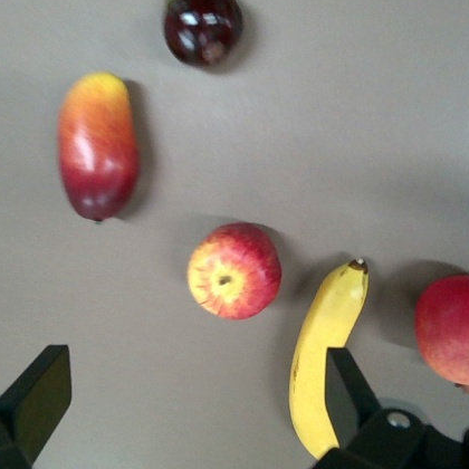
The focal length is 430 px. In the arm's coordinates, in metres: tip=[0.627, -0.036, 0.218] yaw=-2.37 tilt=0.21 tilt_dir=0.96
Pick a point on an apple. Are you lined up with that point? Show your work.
Apple: at (235, 265)
Going straight down, the gripper lands at: (254, 264)
Offset right in the image ≈ -0.014 m
Offset up in the image ≈ 0.000 m
Image right, in the arm's axes = (cos(yaw), sin(yaw)) = (cos(-2.37), sin(-2.37)) = (-0.717, -0.697)
Image up, in the arm's axes = (-sin(yaw), cos(yaw)) = (0.697, -0.717)
Move = offset right × image right + offset up × image up = -0.014 × (-0.717, -0.697) + 0.000 × (0.697, -0.717) = (0.010, 0.010) m
Goal = tip + move = (0.627, -0.036) + (0.010, 0.010) = (0.637, -0.026) m
Length of the move = √(0.010² + 0.010²) = 0.014 m
Lined up (within 0.02 m)? 0.014 < 0.02, so yes
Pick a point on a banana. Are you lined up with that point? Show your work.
Banana: at (336, 306)
Going straight down, the gripper lands at: (254, 264)
Offset right in the image ≈ 0.059 m
Offset up in the image ≈ -0.038 m
Image right, in the arm's axes = (cos(yaw), sin(yaw)) = (cos(-2.37), sin(-2.37)) = (-0.717, -0.697)
Image up, in the arm's axes = (-sin(yaw), cos(yaw)) = (0.697, -0.717)
Move = offset right × image right + offset up × image up = 0.059 × (-0.717, -0.697) + (-0.038) × (0.697, -0.717) = (-0.069, -0.014) m
Goal = tip + move = (0.627, -0.036) + (-0.069, -0.014) = (0.558, -0.050) m
Length of the move = √((-0.069)² + (-0.014)²) = 0.070 m
Lined up (within 0.02 m)? 0.070 ≥ 0.02, so no
